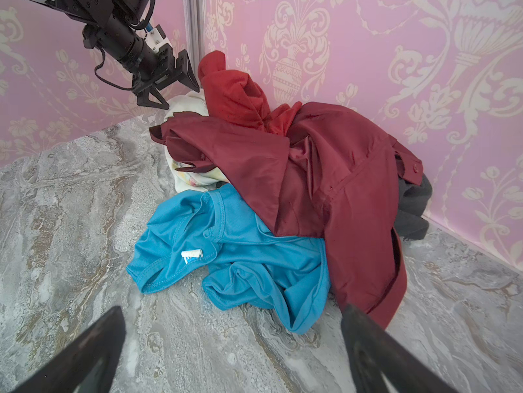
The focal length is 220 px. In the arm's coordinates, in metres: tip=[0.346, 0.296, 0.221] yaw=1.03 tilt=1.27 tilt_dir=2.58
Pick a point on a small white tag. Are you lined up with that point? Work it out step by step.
Small white tag: pixel (191, 252)
Where the gripper would land if lowered vertically: (218, 387)
Gap right in the image ≈ -0.041 m
Gap up in the image ≈ 0.128 m
Image right, in the arm's axes = (cos(yaw), sin(yaw)) = (cos(1.03), sin(1.03)) = (0.515, 0.857)
Image up, in the arm's axes = (-sin(yaw), cos(yaw)) = (-0.857, 0.515)
Move = gap right * image right + gap up * image up = -0.041 * (0.515, 0.857) + 0.128 * (-0.857, 0.515) = (-0.131, 0.031) m
Target = tip + move = (0.346, 0.296) + (-0.131, 0.031) = (0.215, 0.327) m
Length of the move = sqrt((-0.131)^2 + 0.031^2) = 0.135 m
Lined up (within 0.02 m)? 0.135 >= 0.02, so no
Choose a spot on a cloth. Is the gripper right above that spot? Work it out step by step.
Cloth: pixel (269, 272)
Where the gripper would land if lowered vertically: (218, 387)
Gap right in the image ≈ 0.064 m
Gap up in the image ≈ 0.106 m
Image right, in the arm's axes = (cos(yaw), sin(yaw)) = (cos(1.03), sin(1.03)) = (0.515, 0.857)
Image up, in the arm's axes = (-sin(yaw), cos(yaw)) = (-0.857, 0.515)
Move = gap right * image right + gap up * image up = 0.064 * (0.515, 0.857) + 0.106 * (-0.857, 0.515) = (-0.058, 0.109) m
Target = tip + move = (0.346, 0.296) + (-0.058, 0.109) = (0.288, 0.405) m
Length of the move = sqrt((-0.058)^2 + 0.109^2) = 0.123 m
Lined up (within 0.02 m)? 0.123 >= 0.02, so no
